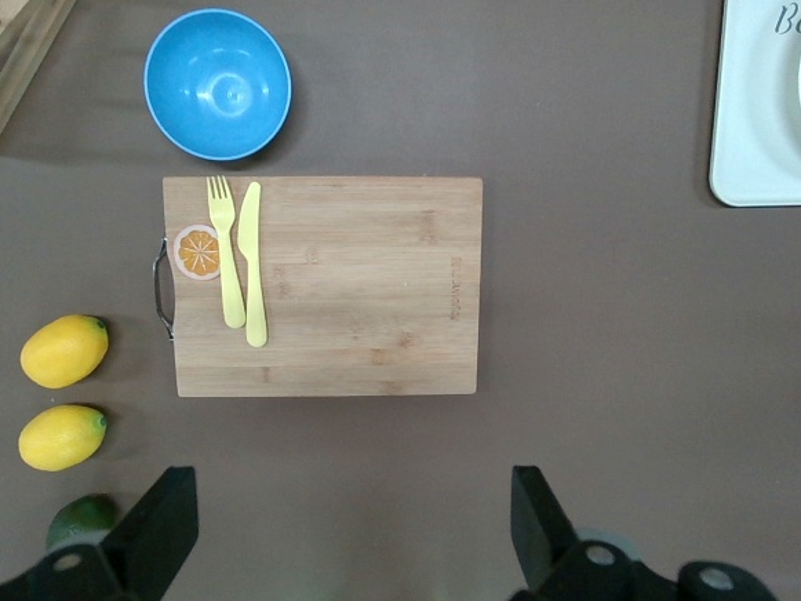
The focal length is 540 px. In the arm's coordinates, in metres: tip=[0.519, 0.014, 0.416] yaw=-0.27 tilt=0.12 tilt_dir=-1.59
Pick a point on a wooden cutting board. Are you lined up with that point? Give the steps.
Wooden cutting board: pixel (371, 259)
Where the gripper would land: (367, 256)
Offset right in the image ≈ 0.004 m
Offset up in the image ≈ -0.004 m
Image right, in the arm's axes = (cos(yaw), sin(yaw)) = (cos(-0.27), sin(-0.27)) = (0.964, -0.267)
Image up, in the arm's axes = (-sin(yaw), cos(yaw)) = (0.267, 0.964)
Move = offset right × image right + offset up × image up = 0.004 × (0.964, -0.267) + (-0.004) × (0.267, 0.964) = (0.003, -0.005) m
Goal = tip + move = (0.519, 0.014) + (0.003, -0.005) = (0.522, 0.009) m
Length of the move = √(0.003² + (-0.005)²) = 0.006 m
Lined up (within 0.02 m)? 0.006 < 0.02, so yes
